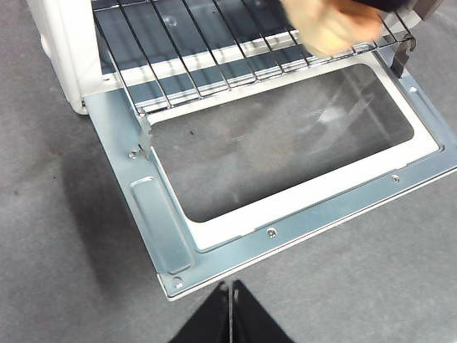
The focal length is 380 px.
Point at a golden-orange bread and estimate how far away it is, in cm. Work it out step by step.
Pixel: (330, 25)
Edge pixels: (295, 28), (381, 28)
Size in pixels = 381 - 295 = 86 px
Actual size ≈ 5.5 cm
Distance from the camera = focal length * actual size / size in pixels = 380 * 5.5 / 86 = 24.3 cm
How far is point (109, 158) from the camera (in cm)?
27.0
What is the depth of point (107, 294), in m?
0.273
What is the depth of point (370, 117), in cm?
38.9
